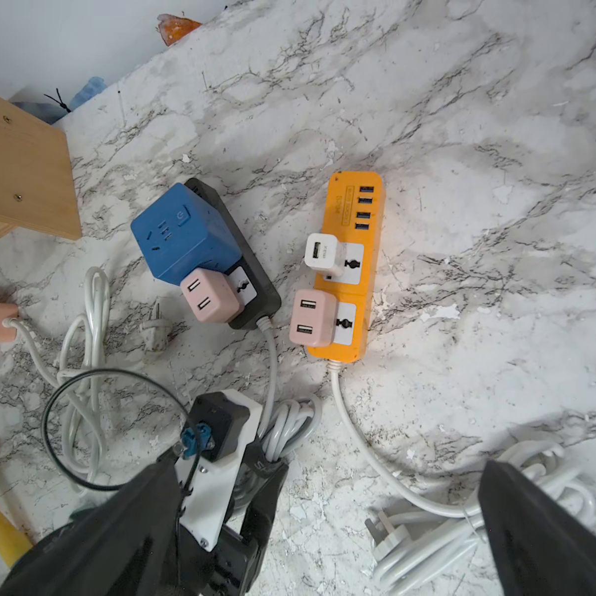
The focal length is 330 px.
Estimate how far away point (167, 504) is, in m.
0.098
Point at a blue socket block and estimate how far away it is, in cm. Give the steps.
Location: (182, 234)
Endpoints: (158, 198), (200, 268)
Span in pixels = √((200 - 158)² + (268 - 198)²) = 82 px
Real span ≈ 6.6 cm
Distance from the camera = focal length · real span / span in pixels = 330 · 6.6 / 82 = 26.6 cm
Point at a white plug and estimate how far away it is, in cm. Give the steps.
Location: (324, 257)
Endpoints: (322, 272), (328, 234)
Span in pixels = √((328 - 322)² + (272 - 234)²) = 38 px
Real span ≈ 2.9 cm
Distance from the camera = focal length · real span / span in pixels = 330 · 2.9 / 38 = 25.2 cm
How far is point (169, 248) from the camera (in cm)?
27.9
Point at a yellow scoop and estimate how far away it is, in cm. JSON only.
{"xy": [10, 541], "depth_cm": 40.2}
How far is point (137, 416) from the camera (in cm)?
38.6
